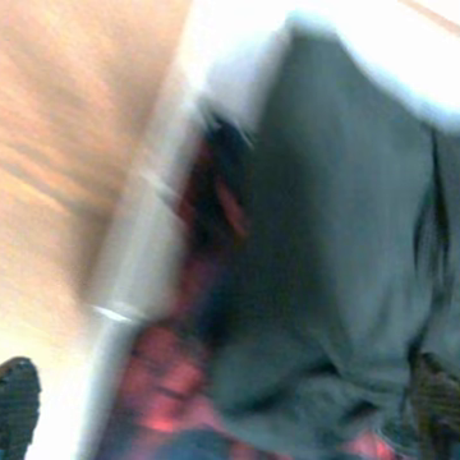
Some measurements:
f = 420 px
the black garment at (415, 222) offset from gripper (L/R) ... right: 8.9 centimetres
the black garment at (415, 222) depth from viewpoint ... 18.3 centimetres
